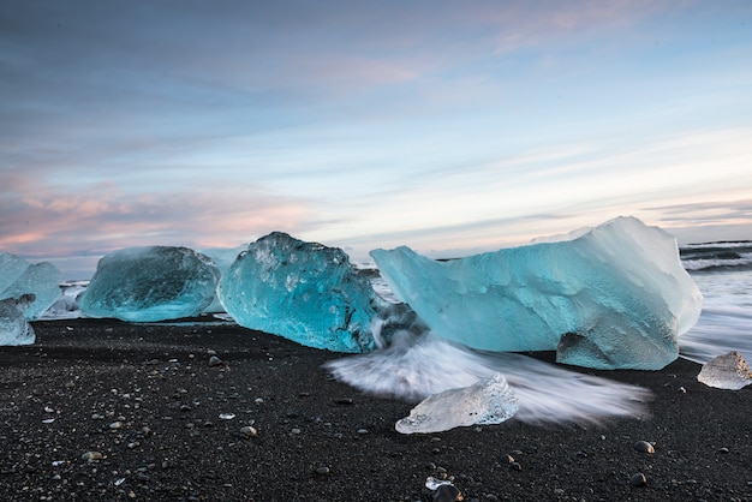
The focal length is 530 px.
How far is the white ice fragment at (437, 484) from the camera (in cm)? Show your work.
Opposite edges: (425, 479), (454, 485)
True size ≈ 10.2 cm
Size in pixels = √((454 - 425)² + (485 - 479)²) = 30 px
Depth = focal length · true size / size in pixels = 530 · 10.2 / 30 = 180.2 cm
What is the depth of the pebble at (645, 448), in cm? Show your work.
Opposite edges: (634, 445), (655, 449)
True size ≈ 9.2 cm
Size in pixels = √((655 - 634)² + (449 - 445)²) = 21 px
Depth = focal length · true size / size in pixels = 530 · 9.2 / 21 = 232.2 cm
